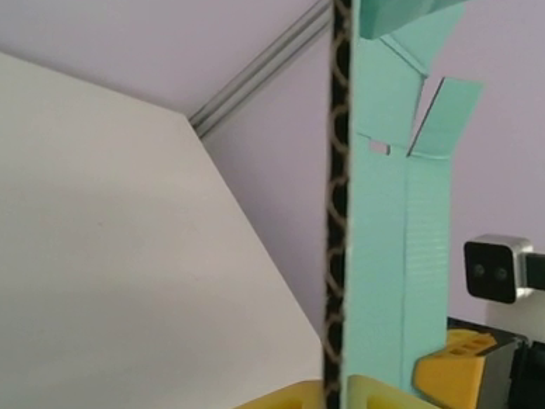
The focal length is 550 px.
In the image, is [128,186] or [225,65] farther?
[225,65]

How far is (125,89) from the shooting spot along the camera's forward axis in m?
0.80

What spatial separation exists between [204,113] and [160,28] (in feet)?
0.79

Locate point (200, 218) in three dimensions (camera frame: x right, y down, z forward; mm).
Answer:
(-92, 18, 728)

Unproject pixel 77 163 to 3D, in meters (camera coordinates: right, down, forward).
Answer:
(-0.202, -0.043, 0.598)

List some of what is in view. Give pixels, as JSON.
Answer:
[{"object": "sheet", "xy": [378, 204]}]

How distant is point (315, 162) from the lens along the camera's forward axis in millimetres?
907

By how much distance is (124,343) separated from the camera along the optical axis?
19.08 inches

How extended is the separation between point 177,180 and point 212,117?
241 millimetres

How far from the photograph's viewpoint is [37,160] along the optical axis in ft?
1.81

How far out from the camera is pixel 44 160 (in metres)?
0.56

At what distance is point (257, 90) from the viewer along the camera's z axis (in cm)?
94.5

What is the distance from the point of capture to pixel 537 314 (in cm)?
34.7

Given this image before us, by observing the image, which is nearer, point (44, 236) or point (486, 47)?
point (44, 236)

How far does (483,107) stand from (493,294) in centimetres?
48.2

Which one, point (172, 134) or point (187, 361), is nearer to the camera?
point (187, 361)

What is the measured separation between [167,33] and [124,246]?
1.061 ft

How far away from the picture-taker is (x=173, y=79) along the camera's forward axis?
839 mm
